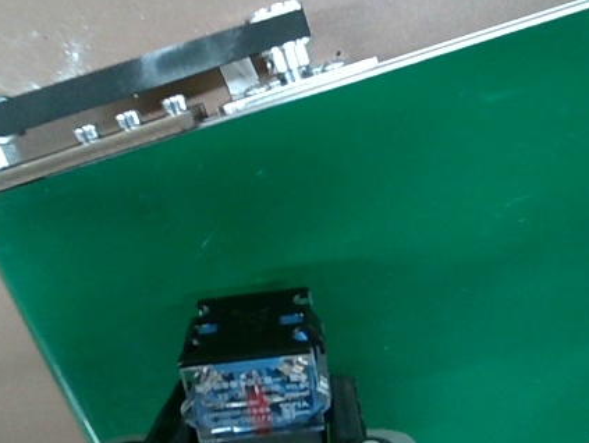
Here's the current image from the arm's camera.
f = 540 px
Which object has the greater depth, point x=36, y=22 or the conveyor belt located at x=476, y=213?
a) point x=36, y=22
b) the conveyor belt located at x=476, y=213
a) point x=36, y=22
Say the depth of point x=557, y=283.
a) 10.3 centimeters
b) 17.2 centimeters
b) 17.2 centimeters
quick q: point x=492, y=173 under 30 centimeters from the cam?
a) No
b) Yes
b) Yes
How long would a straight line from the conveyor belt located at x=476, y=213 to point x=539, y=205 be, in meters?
0.020 meters
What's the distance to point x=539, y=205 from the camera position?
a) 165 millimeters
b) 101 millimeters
a) 165 millimeters
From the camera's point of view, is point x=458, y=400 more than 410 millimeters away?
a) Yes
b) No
b) No
